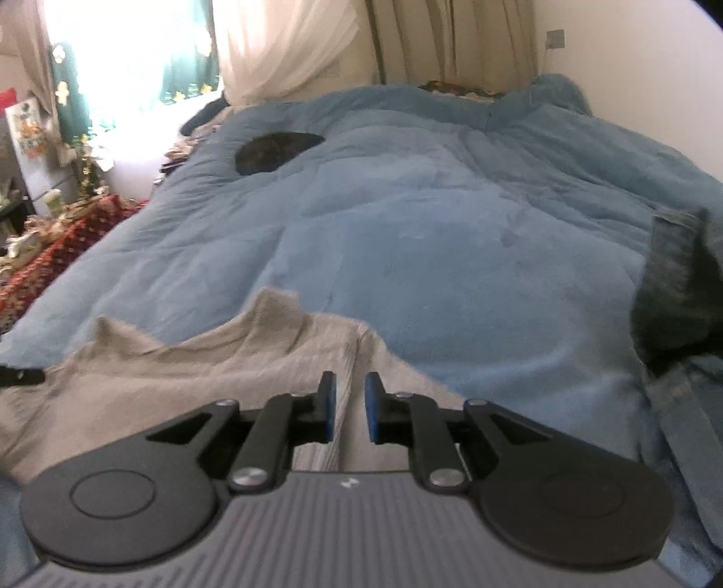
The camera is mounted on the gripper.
<question>Which is nearest the camera out of pixel x=425, y=387 and pixel x=229, y=57?</question>
<answer>Pixel x=425, y=387.</answer>
<question>Of pixel x=200, y=66 and pixel x=69, y=314, which sits deeper in the scene?</question>
<answer>Pixel x=200, y=66.</answer>
<question>What's the as-the-crow-flies distance from pixel x=462, y=255 to pixel x=444, y=209? Measure in cm. A rough figure will do. Don't use digits.</question>
<answer>Nine centimetres.</answer>
<question>Work out how far pixel x=454, y=64 is from the camera's viewpoint. Measure in cm. A rough figure will do. Don't use digits.</question>
<answer>One hundred twenty-five centimetres.</answer>
<question>depth of pixel x=444, y=209
Measure in cm. A rough figure will do. Don't use digits.</question>
<answer>Thirty-five centimetres.</answer>
<question>I want to know how far pixel x=462, y=255 is from the camera. Measure in cm. A rough figure will do. Don't use digits.</question>
<answer>Twenty-eight centimetres.</answer>
<question>I want to know how far pixel x=454, y=64 is from pixel x=425, y=387. Measure in cm. A rough figure will do. Don't use digits.</question>
<answer>One hundred sixty-two centimetres.</answer>
